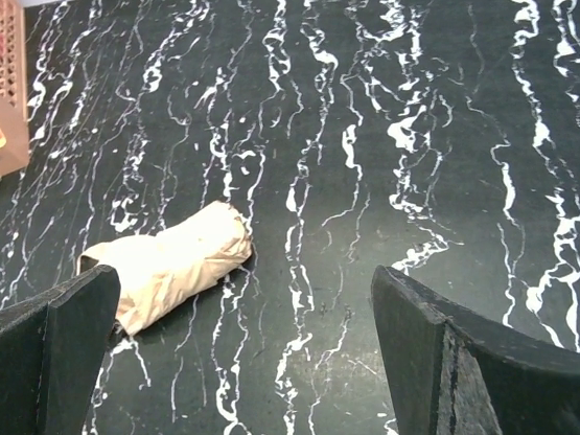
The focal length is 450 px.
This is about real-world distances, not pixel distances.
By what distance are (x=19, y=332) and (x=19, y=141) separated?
1.759ft

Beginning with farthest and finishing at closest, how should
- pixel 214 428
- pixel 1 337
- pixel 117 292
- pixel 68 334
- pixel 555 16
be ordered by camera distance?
pixel 555 16 → pixel 214 428 → pixel 117 292 → pixel 68 334 → pixel 1 337

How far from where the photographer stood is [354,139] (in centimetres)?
47.0

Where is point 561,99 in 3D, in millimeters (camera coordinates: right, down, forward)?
(261, -113, 449)

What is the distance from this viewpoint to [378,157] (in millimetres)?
456

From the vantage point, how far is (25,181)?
52.6 cm

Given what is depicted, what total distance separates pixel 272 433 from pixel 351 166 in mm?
255

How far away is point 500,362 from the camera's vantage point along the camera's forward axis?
0.071 meters

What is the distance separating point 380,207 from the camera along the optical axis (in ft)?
1.415

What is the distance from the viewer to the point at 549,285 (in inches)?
14.72

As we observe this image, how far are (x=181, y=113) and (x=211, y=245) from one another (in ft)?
0.696

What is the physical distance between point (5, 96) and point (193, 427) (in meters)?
0.453

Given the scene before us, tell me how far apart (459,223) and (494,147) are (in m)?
0.087

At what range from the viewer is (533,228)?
1.304ft

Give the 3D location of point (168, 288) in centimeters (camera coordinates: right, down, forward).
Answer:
(-10.5, 6.1, 38.6)

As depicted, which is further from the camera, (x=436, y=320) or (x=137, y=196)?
(x=137, y=196)

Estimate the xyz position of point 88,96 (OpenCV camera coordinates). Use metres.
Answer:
(-0.261, -0.156, 0.571)

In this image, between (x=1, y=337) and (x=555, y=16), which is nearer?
(x=1, y=337)

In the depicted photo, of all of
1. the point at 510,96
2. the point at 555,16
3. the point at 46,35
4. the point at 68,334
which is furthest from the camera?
the point at 46,35

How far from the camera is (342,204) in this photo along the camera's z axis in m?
0.440

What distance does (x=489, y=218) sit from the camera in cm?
40.8

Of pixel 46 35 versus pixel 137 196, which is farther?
pixel 46 35

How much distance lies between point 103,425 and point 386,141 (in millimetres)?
374
